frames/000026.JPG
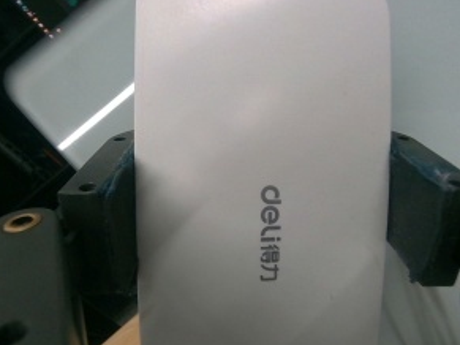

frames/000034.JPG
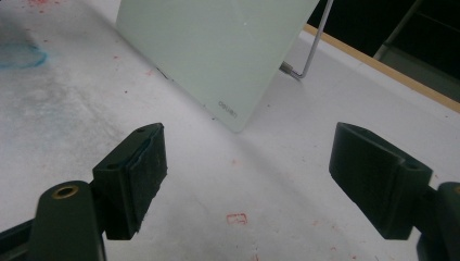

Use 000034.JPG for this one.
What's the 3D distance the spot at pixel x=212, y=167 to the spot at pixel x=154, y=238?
roughly 6.4 centimetres
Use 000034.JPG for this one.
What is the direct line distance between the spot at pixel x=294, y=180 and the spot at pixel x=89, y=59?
roughly 23.1 centimetres
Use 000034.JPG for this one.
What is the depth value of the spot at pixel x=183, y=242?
roughly 14.1 centimetres
